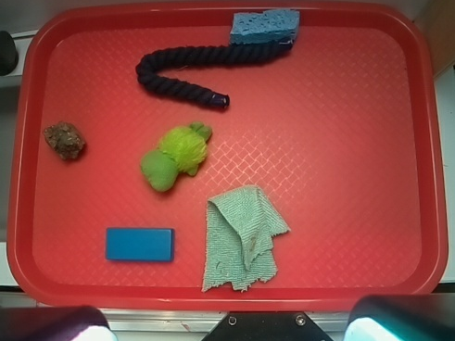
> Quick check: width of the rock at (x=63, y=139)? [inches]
1.4 inches
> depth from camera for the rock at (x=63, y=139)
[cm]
28.4 centimetres
